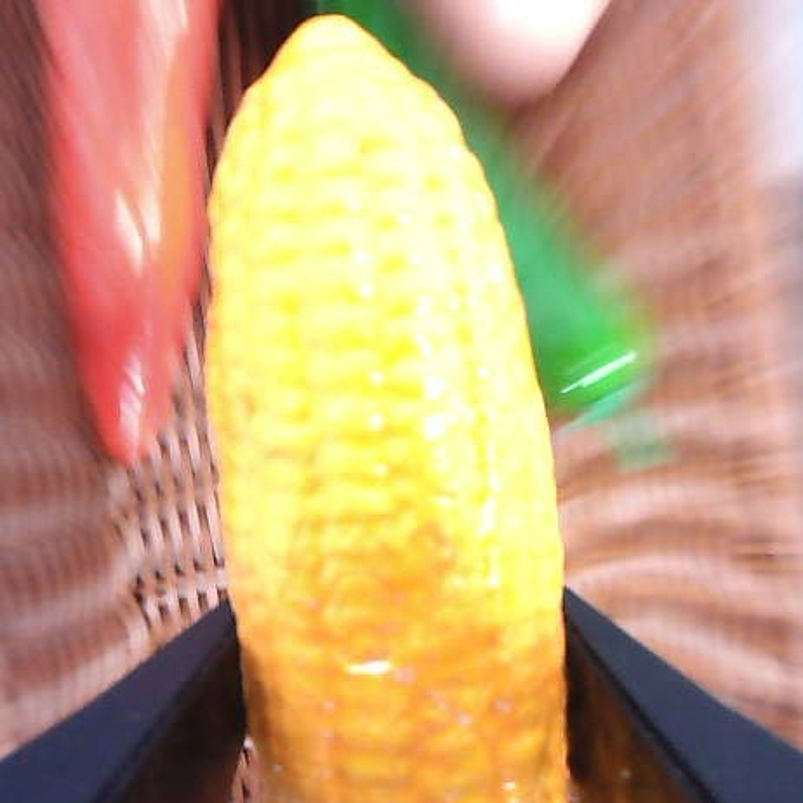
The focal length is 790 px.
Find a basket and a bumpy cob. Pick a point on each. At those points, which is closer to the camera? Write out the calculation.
Basket: pixel (703, 524), depth ≈ 20.7 cm
Bumpy cob: pixel (381, 471), depth ≈ 8.3 cm
Compare the depths: 8.3 < 20.7
Answer: bumpy cob
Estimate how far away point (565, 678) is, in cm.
10.5
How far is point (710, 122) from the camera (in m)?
0.191
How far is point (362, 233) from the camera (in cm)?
8.8
